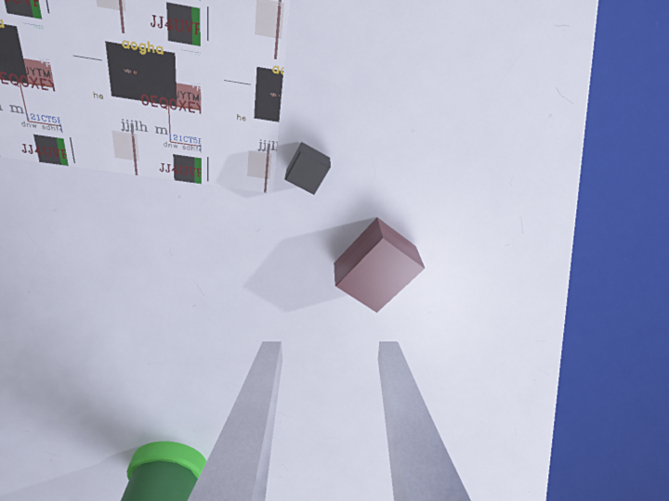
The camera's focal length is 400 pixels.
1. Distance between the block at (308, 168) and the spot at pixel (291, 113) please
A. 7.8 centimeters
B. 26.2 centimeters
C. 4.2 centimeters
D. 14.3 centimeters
C.
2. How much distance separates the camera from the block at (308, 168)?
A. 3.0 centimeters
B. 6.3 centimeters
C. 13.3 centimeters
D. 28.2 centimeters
D.
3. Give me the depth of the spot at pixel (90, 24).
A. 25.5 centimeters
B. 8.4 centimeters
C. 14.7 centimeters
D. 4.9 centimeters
A.
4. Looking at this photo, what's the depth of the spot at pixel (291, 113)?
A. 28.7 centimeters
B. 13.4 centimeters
A.
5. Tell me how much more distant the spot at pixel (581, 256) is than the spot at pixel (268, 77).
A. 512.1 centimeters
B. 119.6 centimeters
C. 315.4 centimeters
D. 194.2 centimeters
B.
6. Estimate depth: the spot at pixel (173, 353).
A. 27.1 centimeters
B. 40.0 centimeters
B.
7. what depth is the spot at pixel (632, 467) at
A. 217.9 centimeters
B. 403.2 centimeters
A.
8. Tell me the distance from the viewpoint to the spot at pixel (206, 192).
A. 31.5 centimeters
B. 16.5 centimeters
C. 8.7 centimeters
A.
